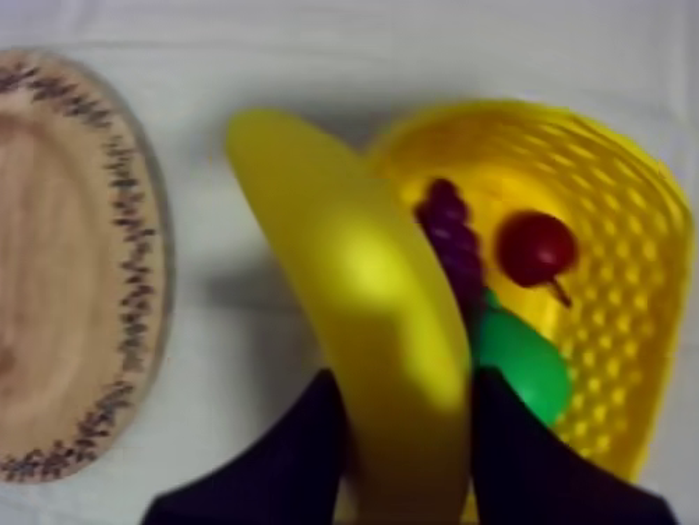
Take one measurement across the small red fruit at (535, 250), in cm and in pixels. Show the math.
Actual size ≈ 4.8 cm
Edges: (499, 234), (572, 267)
Size in the image = √((572 - 499)² + (267 - 234)²) = 80 px
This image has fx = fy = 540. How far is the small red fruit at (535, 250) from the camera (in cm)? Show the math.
Depth = focal length × actual size / size in the image = 540 × 4.8 / 80 = 32.4 cm
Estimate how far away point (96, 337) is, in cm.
29.3
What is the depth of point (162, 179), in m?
0.302
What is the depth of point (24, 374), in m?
0.287
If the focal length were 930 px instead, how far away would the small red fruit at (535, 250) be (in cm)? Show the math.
Depth = focal length × actual size / size in the image = 930 × 4.8 / 80 = 55.8 cm
